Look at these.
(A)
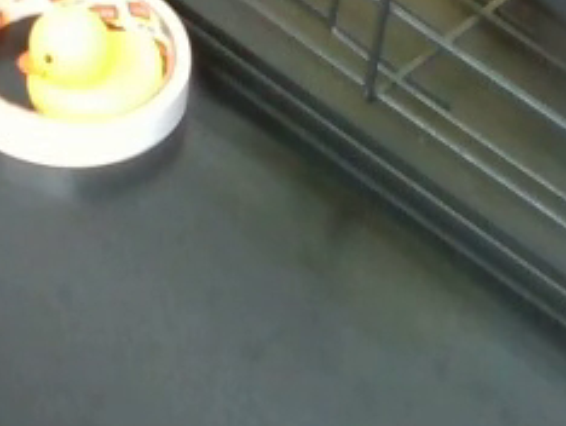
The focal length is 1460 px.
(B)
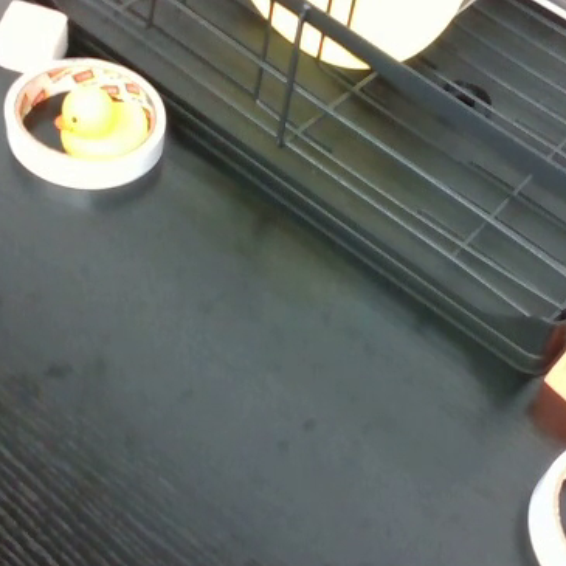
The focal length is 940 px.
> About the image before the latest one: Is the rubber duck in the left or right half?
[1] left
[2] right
1
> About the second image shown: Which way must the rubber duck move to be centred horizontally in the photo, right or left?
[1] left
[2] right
2
